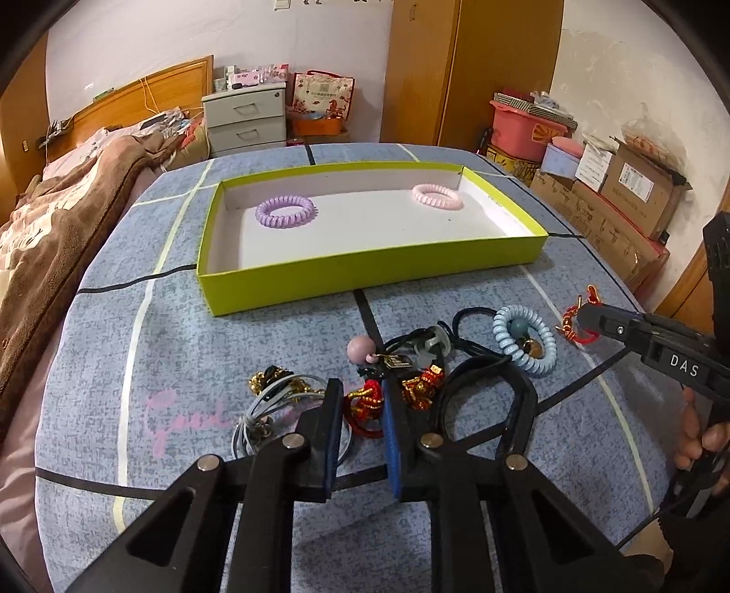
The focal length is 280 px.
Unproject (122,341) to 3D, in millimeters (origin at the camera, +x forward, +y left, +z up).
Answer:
(138, 160, -18)

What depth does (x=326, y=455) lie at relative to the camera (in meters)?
0.07

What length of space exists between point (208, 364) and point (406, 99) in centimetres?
149.6

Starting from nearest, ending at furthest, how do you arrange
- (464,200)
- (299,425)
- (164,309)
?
(299,425) → (164,309) → (464,200)

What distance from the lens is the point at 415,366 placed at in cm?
14.4

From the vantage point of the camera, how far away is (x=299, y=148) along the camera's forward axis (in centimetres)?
37.6

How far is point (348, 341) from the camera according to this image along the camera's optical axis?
0.16m

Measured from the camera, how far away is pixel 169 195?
27.4cm

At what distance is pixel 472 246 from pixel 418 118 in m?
1.22

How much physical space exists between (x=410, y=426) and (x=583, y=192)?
40.15 inches

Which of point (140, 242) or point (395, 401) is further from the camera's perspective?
point (140, 242)

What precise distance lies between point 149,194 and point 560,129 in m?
1.33

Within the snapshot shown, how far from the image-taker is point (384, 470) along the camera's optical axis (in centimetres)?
11.1

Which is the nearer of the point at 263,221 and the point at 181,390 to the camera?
the point at 181,390

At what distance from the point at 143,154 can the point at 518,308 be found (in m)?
0.99

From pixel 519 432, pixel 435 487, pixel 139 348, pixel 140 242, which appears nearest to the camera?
pixel 435 487

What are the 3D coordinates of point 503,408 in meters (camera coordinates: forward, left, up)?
(0.135, -0.079, -0.052)

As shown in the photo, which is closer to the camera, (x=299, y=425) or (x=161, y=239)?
(x=299, y=425)

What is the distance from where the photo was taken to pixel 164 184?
0.30 metres

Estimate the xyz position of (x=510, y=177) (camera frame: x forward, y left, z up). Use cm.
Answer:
(38.3, -25.3, 23.1)

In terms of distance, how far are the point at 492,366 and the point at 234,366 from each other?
140 millimetres

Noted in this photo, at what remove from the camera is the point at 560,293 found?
20.2 cm

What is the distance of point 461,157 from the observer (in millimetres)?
409
